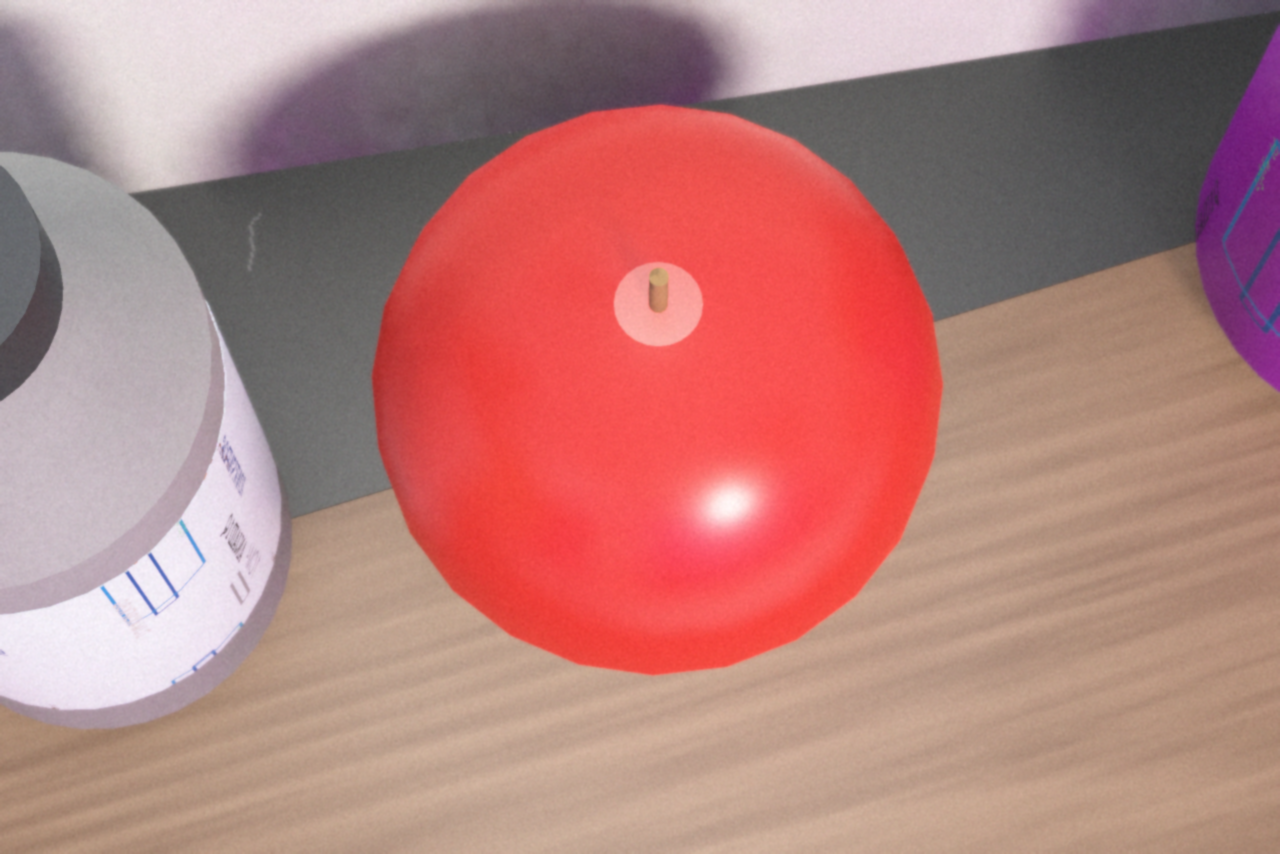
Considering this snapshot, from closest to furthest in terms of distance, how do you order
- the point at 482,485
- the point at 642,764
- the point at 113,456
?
the point at 113,456
the point at 482,485
the point at 642,764

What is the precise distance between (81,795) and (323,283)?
87 mm

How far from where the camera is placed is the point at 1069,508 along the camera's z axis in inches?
17.21

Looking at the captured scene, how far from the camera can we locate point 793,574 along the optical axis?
37.8 cm

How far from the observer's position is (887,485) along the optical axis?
38.2 cm

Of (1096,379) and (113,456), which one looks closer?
(113,456)

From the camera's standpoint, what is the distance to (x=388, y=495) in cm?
43.8

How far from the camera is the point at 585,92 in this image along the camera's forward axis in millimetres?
445

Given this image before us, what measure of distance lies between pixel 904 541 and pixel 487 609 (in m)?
0.075

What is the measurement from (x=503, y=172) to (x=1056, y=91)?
0.363ft

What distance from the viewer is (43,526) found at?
341mm

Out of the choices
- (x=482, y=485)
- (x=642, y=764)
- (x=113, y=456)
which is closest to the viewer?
(x=113, y=456)

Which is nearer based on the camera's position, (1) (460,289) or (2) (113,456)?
(2) (113,456)

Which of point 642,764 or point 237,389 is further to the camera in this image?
point 642,764

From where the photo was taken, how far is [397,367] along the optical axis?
38.6 centimetres

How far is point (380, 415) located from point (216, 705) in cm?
6.2

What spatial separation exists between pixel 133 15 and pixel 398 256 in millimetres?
70

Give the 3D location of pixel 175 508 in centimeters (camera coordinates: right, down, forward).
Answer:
(-5.7, 1.0, 35.6)

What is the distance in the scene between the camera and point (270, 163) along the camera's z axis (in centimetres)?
45.0

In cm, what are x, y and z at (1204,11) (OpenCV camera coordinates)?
(8.9, -6.6, 45.6)

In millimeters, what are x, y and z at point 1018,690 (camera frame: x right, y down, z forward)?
(56, 39, 429)

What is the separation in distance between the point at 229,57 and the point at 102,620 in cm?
8.9

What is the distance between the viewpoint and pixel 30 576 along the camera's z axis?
34.5 centimetres
